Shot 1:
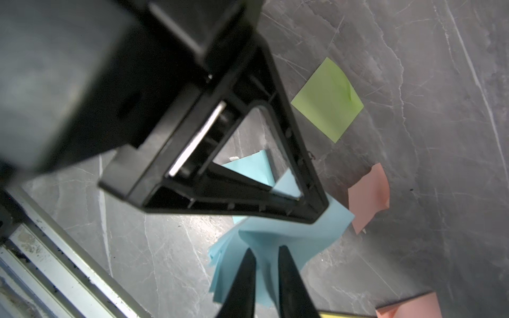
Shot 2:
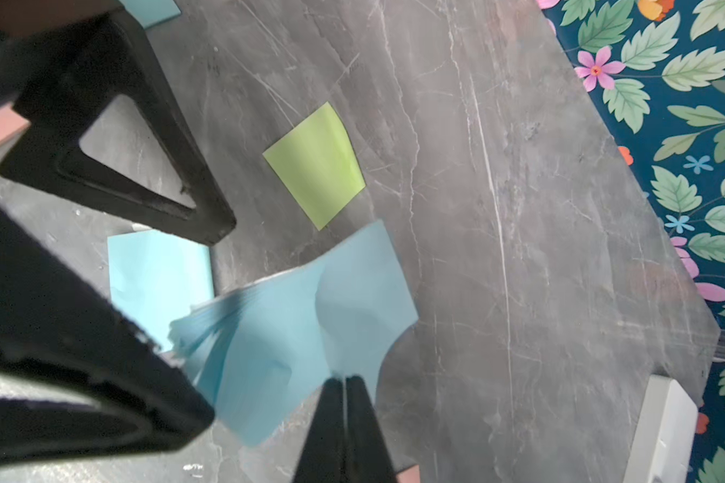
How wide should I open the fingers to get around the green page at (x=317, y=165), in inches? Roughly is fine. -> Approximately 3 inches.
